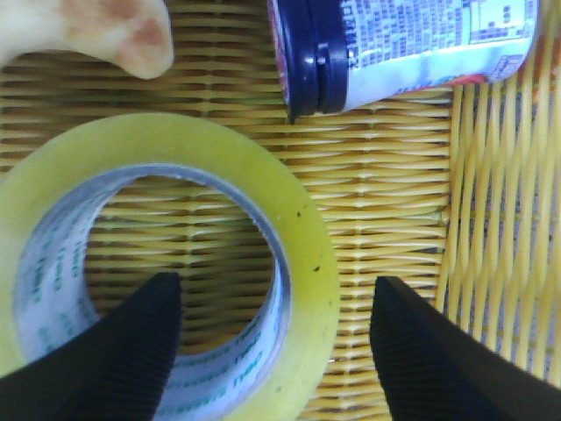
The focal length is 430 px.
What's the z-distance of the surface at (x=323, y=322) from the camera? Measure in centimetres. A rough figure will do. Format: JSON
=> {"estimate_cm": 14}
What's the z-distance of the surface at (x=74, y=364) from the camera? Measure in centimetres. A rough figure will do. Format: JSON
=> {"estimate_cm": 7}
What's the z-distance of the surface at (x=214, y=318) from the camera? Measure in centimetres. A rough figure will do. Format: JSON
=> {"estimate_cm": 18}
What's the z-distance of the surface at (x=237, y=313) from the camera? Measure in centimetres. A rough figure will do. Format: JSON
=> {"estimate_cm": 18}
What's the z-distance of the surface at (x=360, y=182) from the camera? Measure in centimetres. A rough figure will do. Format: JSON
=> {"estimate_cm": 18}
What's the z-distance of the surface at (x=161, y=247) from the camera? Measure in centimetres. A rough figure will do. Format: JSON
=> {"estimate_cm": 18}
